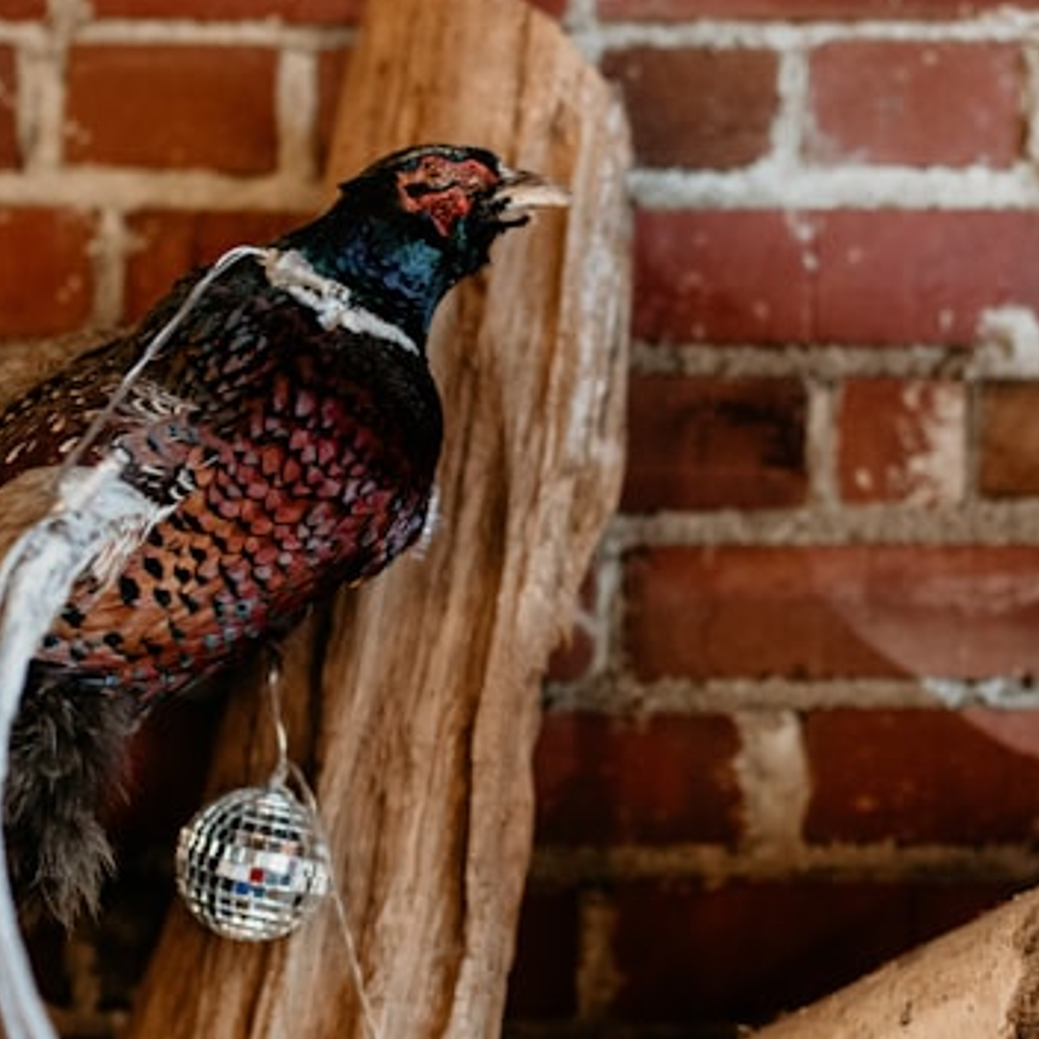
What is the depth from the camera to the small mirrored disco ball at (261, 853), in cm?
97.1
